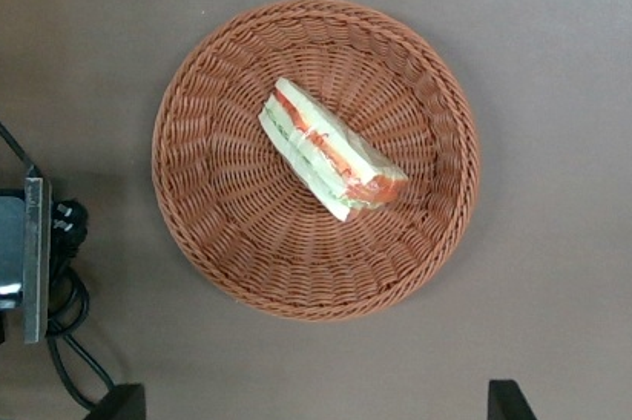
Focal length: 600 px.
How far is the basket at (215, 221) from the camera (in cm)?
53.0
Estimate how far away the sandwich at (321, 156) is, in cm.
50.6
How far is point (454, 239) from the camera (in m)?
0.539
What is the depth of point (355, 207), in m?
0.464
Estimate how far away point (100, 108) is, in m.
0.574
